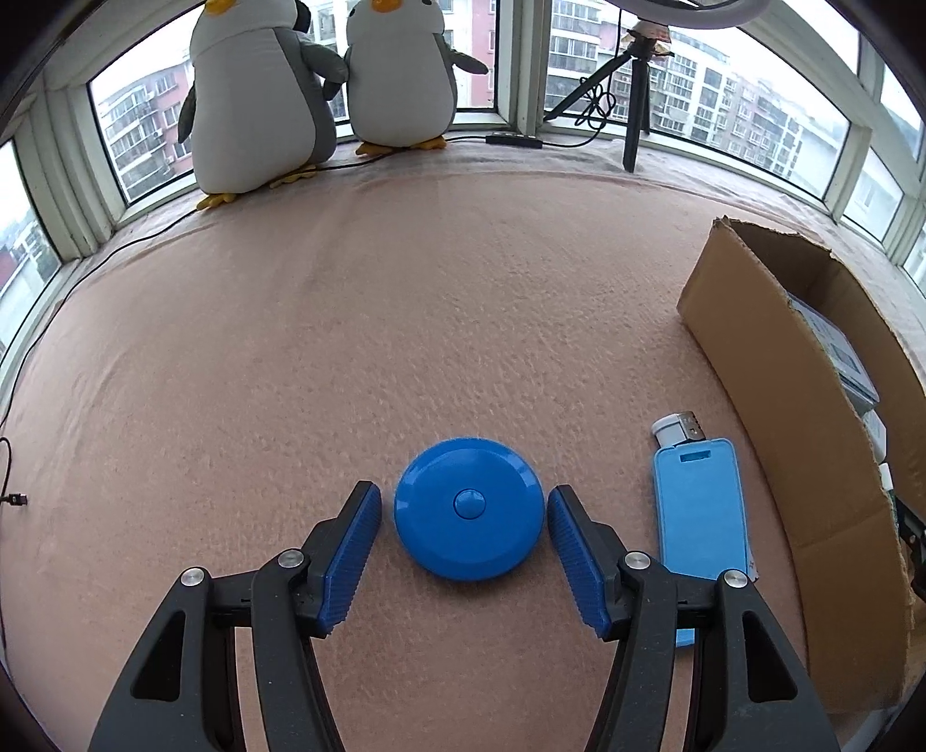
Operator: What gripper opening do I need for the round blue disc? In m, please. Number only.
Robot: 0.047
Operator: Depth reading at the round blue disc? In m, please. Number only.
Robot: 0.105
